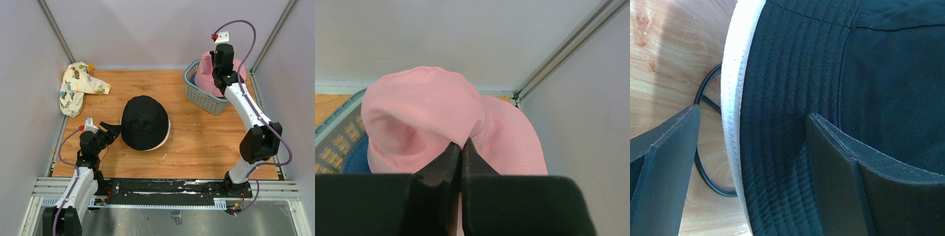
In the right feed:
| L/R offset to the stacked brims located at column 756, row 121 | Right by 0.2 centimeters. |
